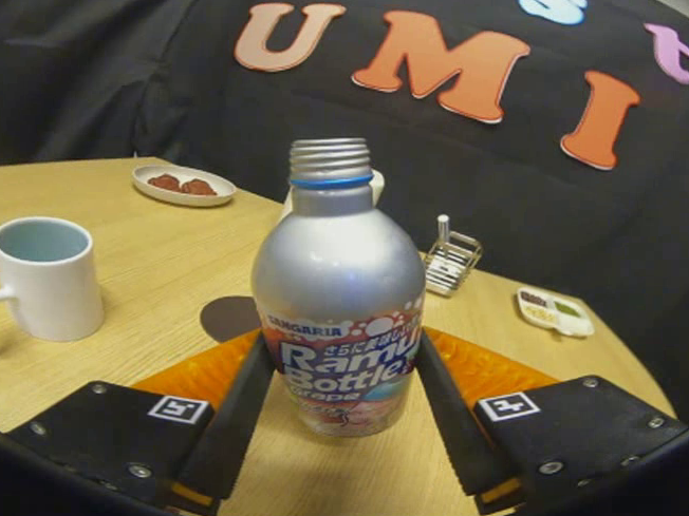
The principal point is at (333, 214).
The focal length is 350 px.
(1) Express the location of the cup relative to the camera as a 3D vector in cm, with the axes being x right, y down, z forward.
Solution: (-16.5, 4.1, 14.1)
(2) Assuming the axes x right, y down, z forward, what is the location of the bottle in cm relative to the camera?
Solution: (0.1, 2.4, 10.1)
